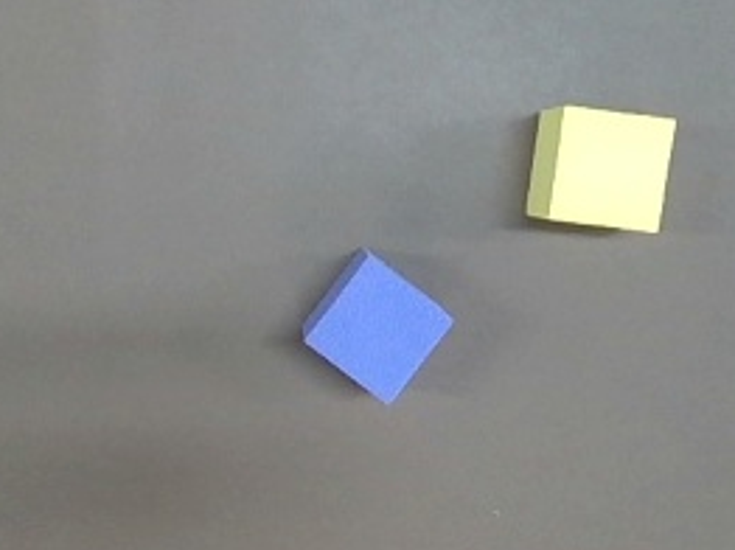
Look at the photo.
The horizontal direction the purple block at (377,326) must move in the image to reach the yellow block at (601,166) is right.
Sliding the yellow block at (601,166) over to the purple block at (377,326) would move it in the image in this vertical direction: down.
